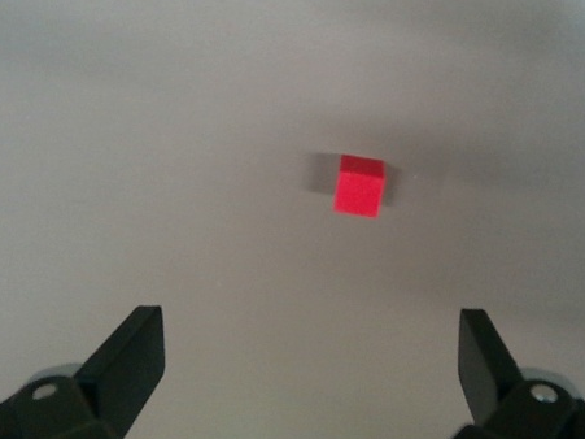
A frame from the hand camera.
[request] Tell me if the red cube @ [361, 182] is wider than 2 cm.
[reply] Yep.
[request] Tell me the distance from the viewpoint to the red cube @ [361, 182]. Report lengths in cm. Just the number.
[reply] 37.4
